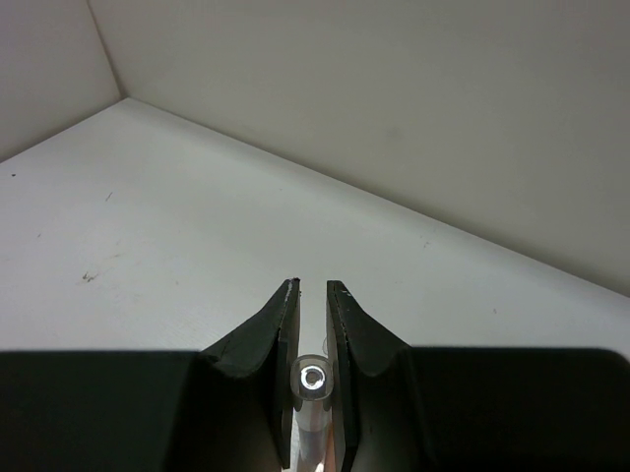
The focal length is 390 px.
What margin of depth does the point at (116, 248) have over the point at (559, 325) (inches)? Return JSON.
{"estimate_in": 2.7}

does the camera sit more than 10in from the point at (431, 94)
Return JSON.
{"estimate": true}

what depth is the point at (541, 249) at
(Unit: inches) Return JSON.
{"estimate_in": 16.8}

